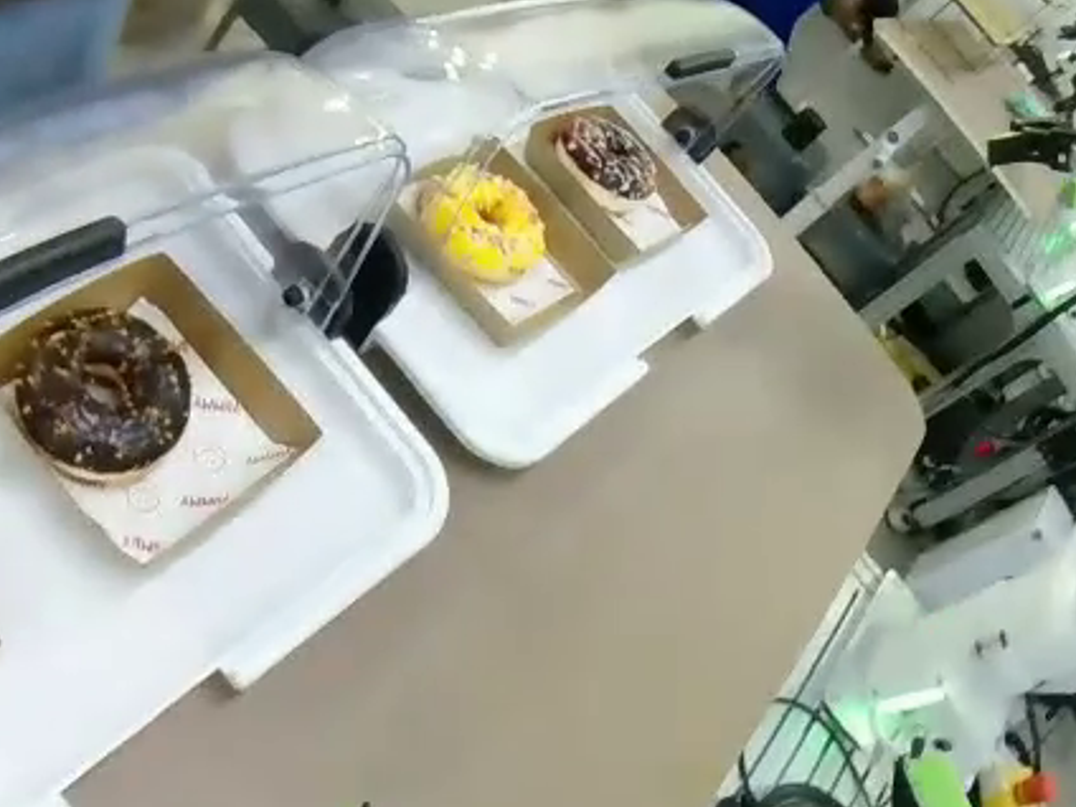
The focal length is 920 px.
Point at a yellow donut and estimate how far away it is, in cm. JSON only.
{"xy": [483, 219], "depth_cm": 62.7}
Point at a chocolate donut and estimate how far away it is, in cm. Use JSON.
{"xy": [105, 389], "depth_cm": 42.3}
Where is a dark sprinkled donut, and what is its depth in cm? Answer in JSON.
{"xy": [600, 148], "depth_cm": 72.8}
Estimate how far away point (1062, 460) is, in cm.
210.8
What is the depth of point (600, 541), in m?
0.60
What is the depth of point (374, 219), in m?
0.45
